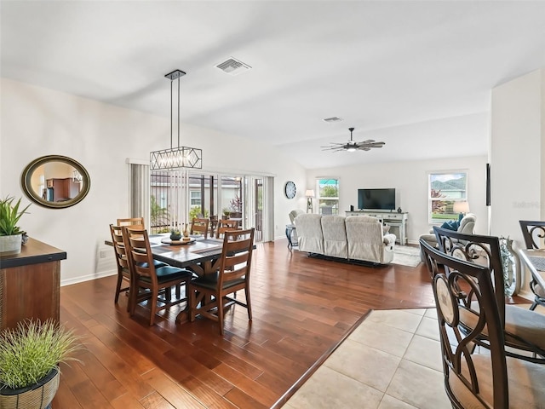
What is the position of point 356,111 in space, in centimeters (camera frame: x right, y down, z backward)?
(153, -170, -499)

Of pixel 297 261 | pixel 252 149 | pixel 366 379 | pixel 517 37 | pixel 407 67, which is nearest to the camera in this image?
pixel 366 379

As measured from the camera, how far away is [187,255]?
9.46ft

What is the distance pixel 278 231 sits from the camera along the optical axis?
27.5 ft

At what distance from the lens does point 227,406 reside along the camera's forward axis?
1.76 metres

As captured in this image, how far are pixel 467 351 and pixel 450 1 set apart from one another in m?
2.57

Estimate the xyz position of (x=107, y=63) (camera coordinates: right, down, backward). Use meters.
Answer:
(-1.90, -1.62, -3.15)

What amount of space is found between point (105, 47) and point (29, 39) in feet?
2.25

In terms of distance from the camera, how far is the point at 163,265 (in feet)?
11.5

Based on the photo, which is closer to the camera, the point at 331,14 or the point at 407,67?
the point at 331,14

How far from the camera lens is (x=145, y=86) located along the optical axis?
3.84 meters

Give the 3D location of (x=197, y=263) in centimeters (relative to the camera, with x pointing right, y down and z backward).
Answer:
(-77, 60, -279)

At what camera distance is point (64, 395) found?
6.09 ft

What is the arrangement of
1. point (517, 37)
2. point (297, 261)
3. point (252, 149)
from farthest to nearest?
1. point (252, 149)
2. point (297, 261)
3. point (517, 37)

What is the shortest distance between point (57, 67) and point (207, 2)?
2.32m

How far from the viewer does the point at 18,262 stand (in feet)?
5.67

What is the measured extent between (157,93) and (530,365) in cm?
474

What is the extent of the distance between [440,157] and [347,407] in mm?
7443

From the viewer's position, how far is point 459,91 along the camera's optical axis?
4.12 metres

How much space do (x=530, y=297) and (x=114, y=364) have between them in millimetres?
4771

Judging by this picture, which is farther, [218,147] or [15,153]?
[218,147]

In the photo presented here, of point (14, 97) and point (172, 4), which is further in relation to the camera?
point (14, 97)

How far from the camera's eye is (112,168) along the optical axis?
466cm
